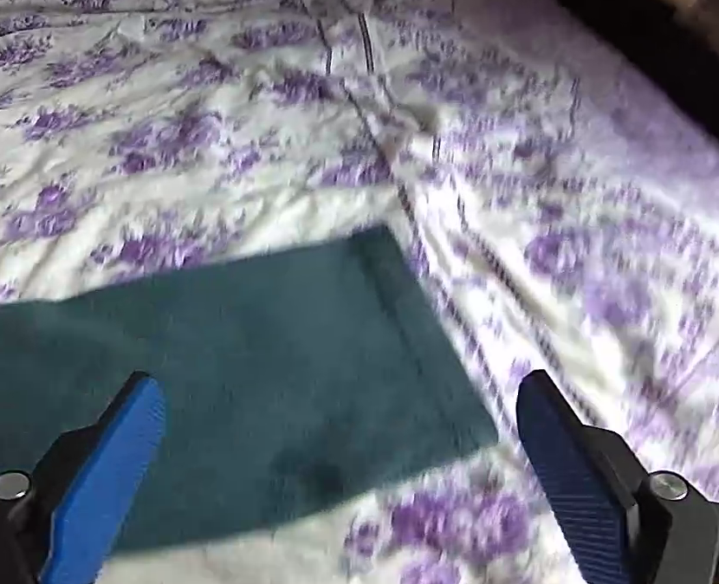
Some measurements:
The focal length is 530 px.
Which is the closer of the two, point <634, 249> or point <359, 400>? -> Point <359, 400> is nearer.
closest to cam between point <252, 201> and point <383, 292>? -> Point <383, 292> is nearer.
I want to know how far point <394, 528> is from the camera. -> 142 mm or so.
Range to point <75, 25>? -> Close to 379 mm.
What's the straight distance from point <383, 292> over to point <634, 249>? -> Estimated: 132 mm.
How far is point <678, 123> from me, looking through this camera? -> I'd say 325 mm.
